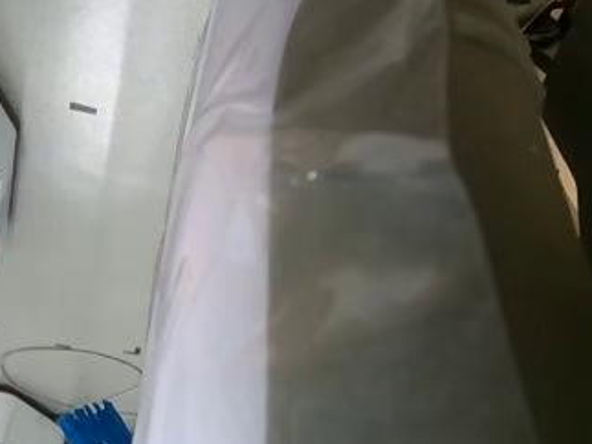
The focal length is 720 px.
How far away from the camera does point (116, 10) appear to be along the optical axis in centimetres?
85.9

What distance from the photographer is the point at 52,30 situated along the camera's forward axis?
0.886m

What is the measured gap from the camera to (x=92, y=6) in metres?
0.856

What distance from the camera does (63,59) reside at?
3.042ft

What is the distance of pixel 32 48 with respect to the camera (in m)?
0.916

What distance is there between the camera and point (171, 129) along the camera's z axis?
1033mm

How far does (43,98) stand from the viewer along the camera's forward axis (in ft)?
3.240
